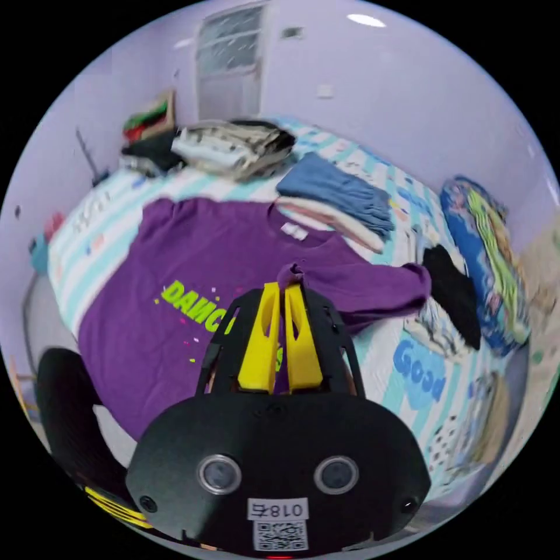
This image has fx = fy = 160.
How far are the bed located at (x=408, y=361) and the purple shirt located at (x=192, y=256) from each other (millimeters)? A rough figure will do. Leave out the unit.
506
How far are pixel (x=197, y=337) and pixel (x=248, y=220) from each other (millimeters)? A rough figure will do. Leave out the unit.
265
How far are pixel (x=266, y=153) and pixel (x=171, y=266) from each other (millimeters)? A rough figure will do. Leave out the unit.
382
